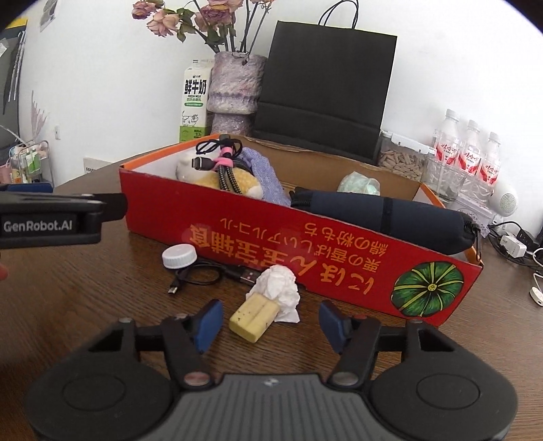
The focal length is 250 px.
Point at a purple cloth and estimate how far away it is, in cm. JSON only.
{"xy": [276, 193], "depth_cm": 30.4}
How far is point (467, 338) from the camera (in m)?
0.175
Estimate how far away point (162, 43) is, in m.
0.564
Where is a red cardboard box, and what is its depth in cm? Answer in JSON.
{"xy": [342, 261], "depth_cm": 17.8}
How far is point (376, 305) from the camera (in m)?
0.191
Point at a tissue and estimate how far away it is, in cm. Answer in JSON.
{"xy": [276, 284], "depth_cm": 17.4}
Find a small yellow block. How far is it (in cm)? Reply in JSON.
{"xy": [249, 322], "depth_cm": 15.6}
